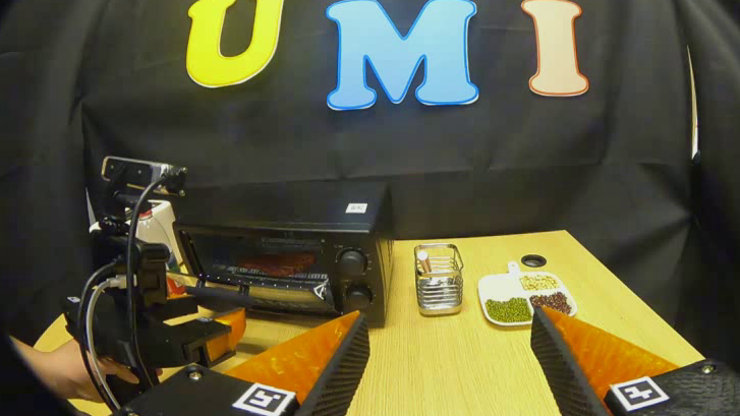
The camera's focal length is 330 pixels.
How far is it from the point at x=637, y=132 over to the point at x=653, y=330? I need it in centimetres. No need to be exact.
about 59 cm
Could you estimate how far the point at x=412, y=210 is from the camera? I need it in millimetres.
about 782 mm
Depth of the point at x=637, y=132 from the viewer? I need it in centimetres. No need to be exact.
about 61 cm
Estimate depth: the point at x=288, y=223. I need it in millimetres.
about 456 mm
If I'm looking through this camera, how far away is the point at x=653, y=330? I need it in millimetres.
about 315 mm
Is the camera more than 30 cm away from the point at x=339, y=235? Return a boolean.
true
